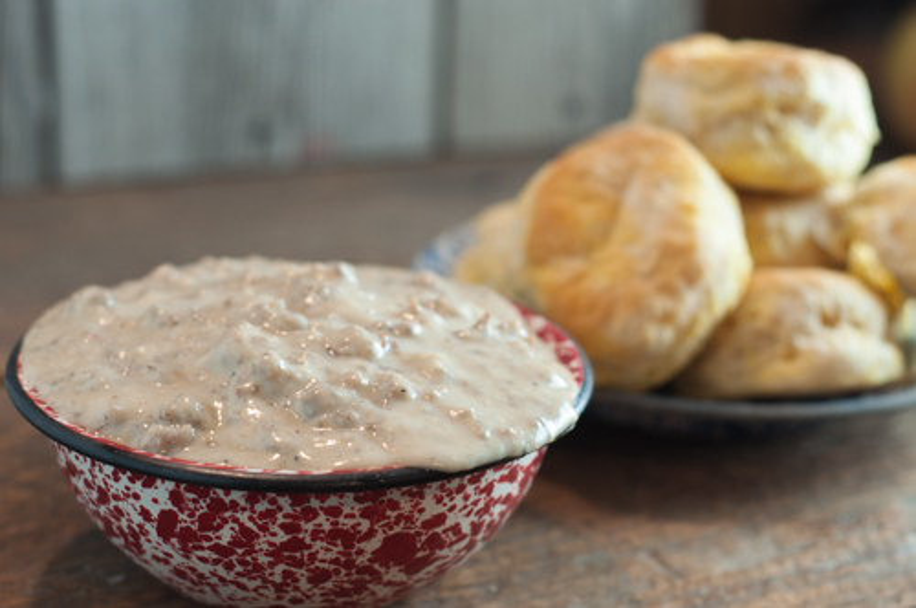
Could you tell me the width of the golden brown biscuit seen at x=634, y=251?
7.6 cm.

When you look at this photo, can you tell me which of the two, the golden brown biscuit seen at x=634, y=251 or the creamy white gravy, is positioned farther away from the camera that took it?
The golden brown biscuit.

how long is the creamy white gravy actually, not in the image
12.8 cm.

